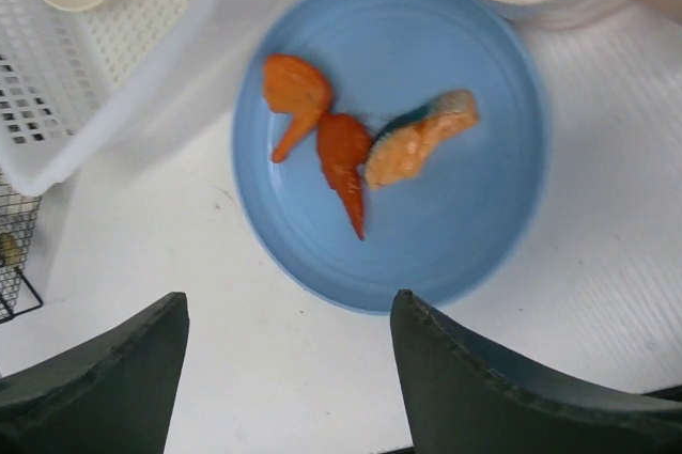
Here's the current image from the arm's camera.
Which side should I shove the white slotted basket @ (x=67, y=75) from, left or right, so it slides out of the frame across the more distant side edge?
left
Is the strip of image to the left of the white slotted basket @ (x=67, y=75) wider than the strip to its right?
no
